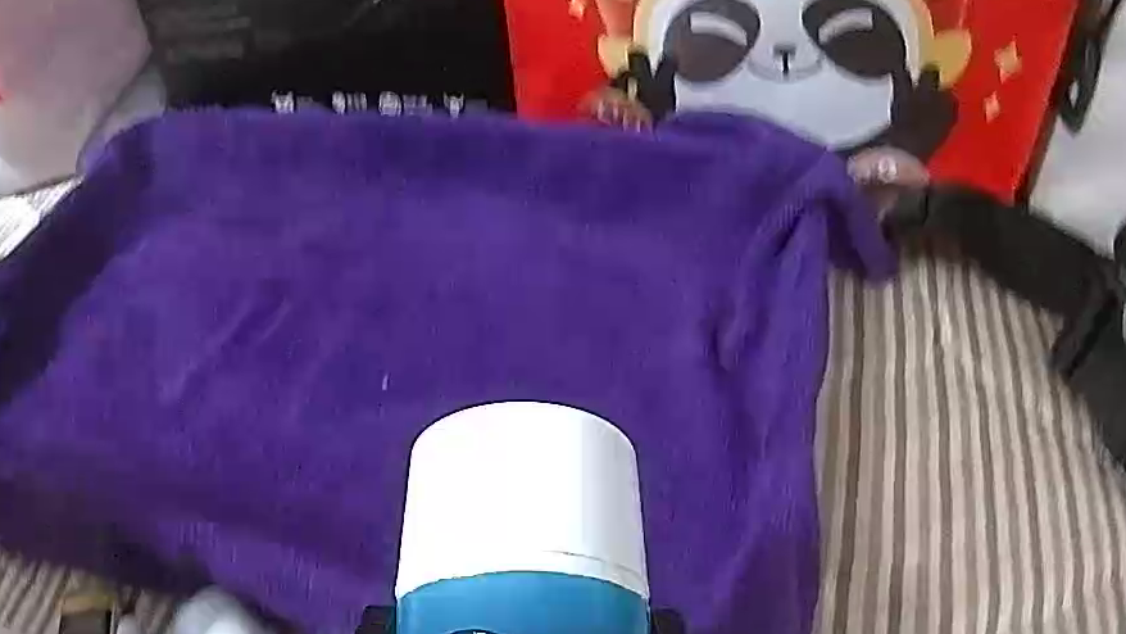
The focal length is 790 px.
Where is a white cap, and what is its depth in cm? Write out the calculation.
Pixel: (509, 487)
Endpoints: (406, 499), (638, 501)
Apparent size = √((638 - 406)² + (501 - 499)²) = 232 px
True size ≈ 3.2 cm
Depth = focal length × true size / apparent size = 790 × 3.2 / 232 = 10.9 cm
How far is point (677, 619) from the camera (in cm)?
10.7
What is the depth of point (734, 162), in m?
0.271
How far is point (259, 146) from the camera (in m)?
0.336
